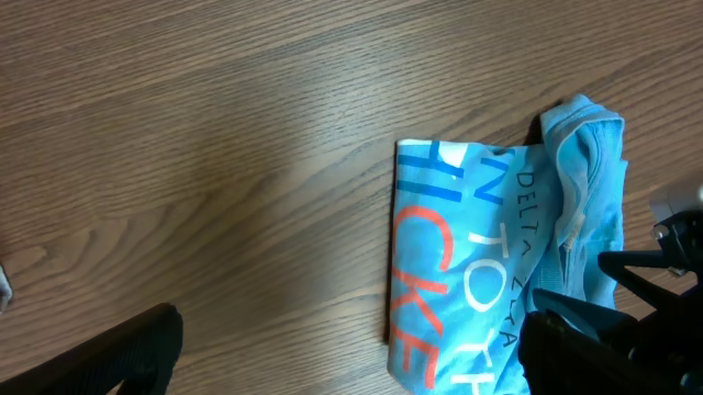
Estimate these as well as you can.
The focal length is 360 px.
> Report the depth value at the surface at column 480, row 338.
26.2 cm
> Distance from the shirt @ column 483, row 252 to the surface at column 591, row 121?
13.0 cm
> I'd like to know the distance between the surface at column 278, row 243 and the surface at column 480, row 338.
17.3 cm
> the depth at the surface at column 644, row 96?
32.2 cm
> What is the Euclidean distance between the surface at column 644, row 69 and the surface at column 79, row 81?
46.9 cm
